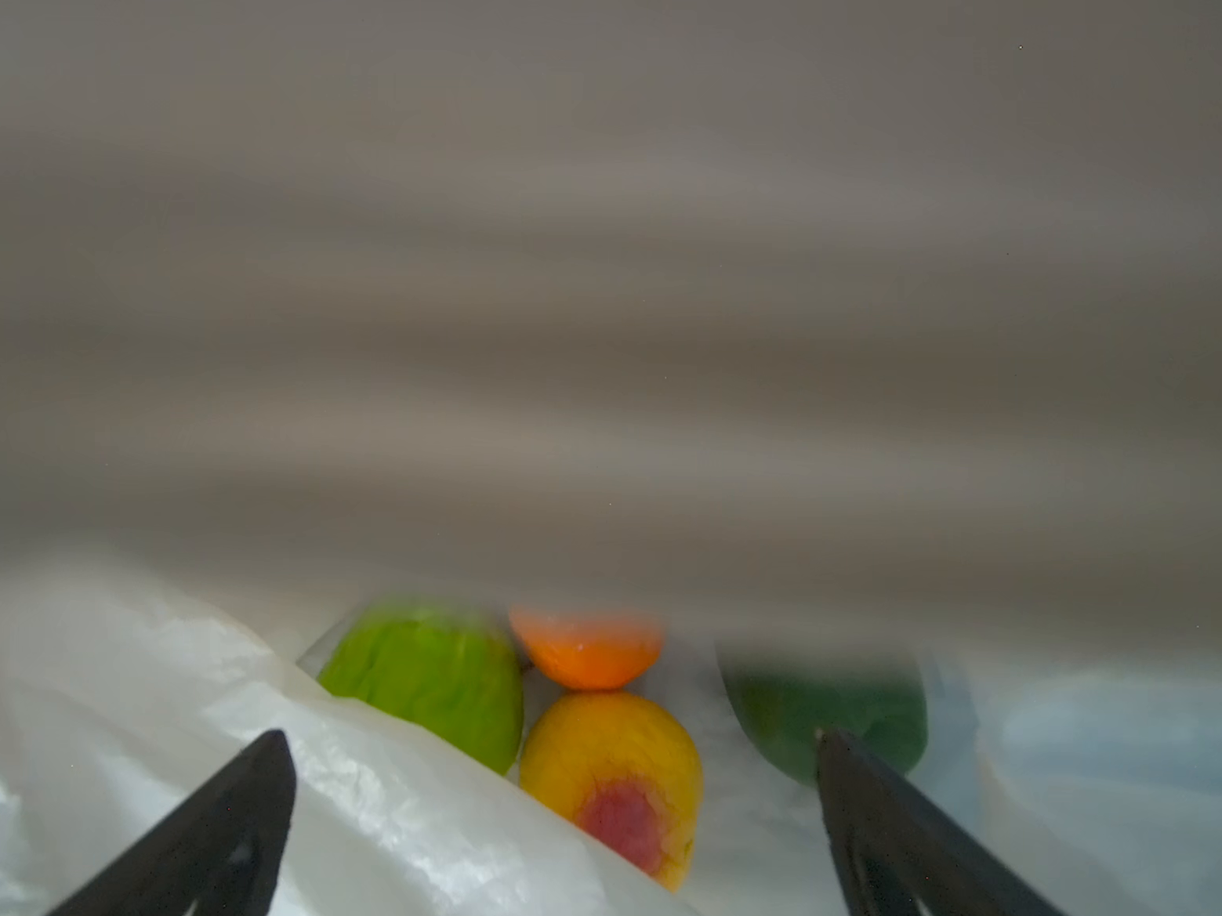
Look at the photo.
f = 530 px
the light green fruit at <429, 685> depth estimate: 20.7 cm
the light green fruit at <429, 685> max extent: 7.9 cm
